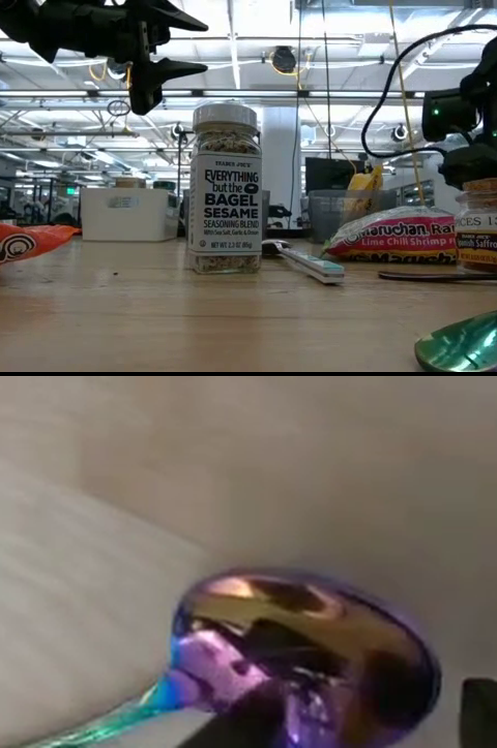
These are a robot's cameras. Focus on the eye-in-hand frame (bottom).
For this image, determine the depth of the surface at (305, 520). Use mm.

around 111 mm

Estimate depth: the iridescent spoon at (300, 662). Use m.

around 0.109 m

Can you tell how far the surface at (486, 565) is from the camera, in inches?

around 4.1 in

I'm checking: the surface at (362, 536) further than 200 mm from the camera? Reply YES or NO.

NO

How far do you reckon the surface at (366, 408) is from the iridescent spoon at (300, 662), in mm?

around 39 mm

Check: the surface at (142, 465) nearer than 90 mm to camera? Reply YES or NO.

NO

